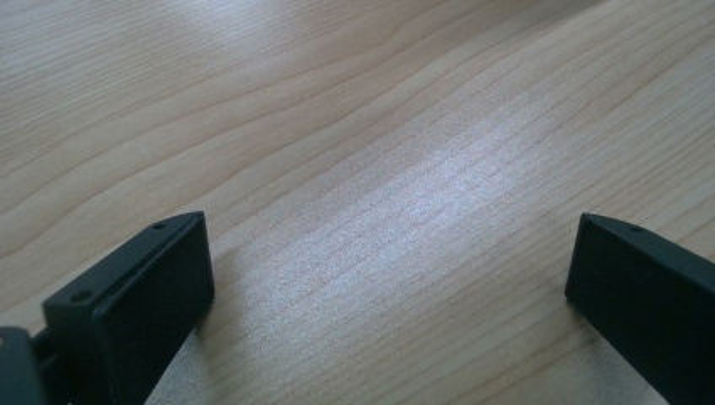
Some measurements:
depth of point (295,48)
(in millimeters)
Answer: approx. 136 mm
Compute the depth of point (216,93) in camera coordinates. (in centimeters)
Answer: approx. 13 cm
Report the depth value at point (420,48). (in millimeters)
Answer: approx. 136 mm
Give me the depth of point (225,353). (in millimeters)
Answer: approx. 89 mm
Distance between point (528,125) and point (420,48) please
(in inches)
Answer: approx. 2 in
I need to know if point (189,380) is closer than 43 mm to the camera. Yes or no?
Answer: no
